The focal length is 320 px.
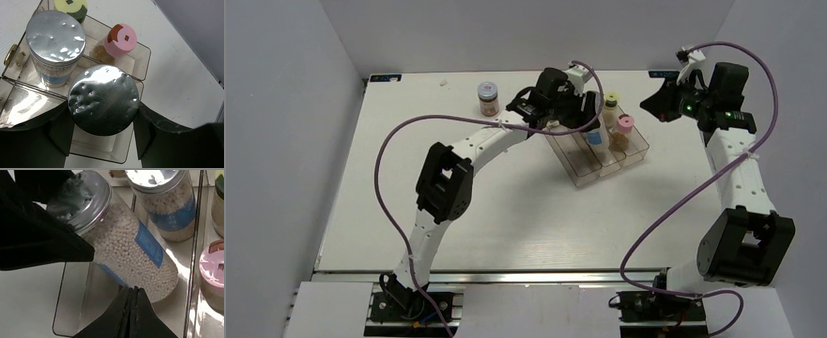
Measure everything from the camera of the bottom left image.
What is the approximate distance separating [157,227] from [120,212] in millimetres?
126

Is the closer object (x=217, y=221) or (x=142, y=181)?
(x=142, y=181)

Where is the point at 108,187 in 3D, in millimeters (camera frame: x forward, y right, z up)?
(256, -3, 54)

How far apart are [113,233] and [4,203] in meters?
0.091

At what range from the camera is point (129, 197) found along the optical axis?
0.462 metres

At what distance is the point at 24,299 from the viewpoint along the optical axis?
18.71 inches

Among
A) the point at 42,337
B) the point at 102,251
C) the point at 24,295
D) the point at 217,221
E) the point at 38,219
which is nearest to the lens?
the point at 38,219

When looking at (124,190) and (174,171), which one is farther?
(124,190)

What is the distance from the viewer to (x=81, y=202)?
252 millimetres

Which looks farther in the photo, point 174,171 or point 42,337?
point 42,337

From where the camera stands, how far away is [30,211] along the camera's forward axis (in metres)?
0.224

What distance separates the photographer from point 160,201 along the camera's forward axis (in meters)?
0.303

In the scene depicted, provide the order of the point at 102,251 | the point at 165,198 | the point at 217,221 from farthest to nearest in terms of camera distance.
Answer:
the point at 217,221 → the point at 165,198 → the point at 102,251

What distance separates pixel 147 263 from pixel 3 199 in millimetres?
141

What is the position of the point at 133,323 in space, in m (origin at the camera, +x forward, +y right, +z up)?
(0.100, 0.007, -0.022)

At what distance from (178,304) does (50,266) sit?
20.0 centimetres

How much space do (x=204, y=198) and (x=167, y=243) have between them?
0.079 metres

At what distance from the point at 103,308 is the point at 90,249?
0.181 metres

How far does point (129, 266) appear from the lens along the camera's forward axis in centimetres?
28.7

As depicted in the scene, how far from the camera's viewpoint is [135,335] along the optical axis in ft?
0.295

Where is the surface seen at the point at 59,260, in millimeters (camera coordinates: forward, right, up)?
(267, -42, -5)

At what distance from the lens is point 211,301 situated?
1.090ft

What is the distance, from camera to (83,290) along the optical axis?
0.445 metres
